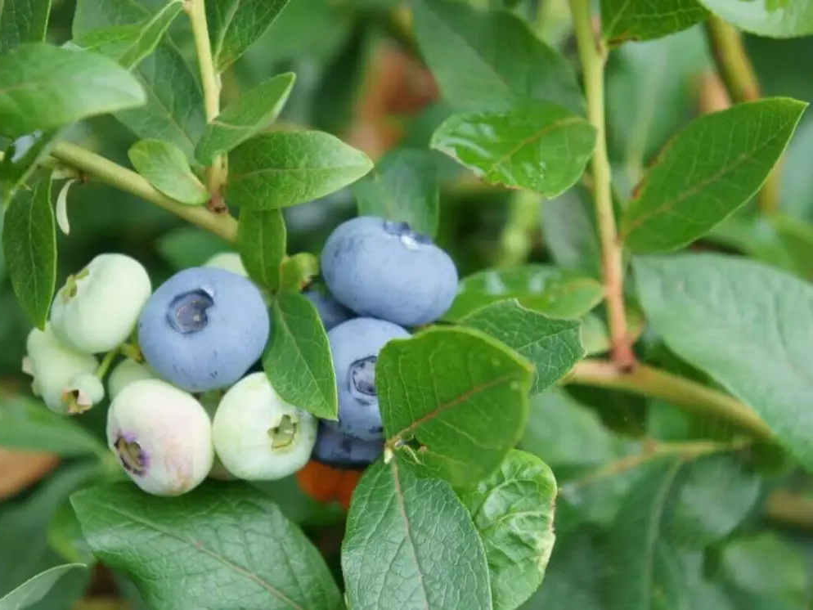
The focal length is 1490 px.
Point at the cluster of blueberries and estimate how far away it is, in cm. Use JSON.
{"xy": [225, 352], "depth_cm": 16.1}
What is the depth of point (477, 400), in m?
0.150
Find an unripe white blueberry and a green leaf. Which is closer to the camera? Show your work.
Unripe white blueberry: pixel (160, 437), depth ≈ 15.9 cm
Green leaf: pixel (3, 423), depth ≈ 25.0 cm
Depths: 15.9 < 25.0
Closer to the camera: unripe white blueberry
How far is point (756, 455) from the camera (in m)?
0.224
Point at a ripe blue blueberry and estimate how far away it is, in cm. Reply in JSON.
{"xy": [388, 271], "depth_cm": 16.6}
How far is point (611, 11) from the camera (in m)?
0.185
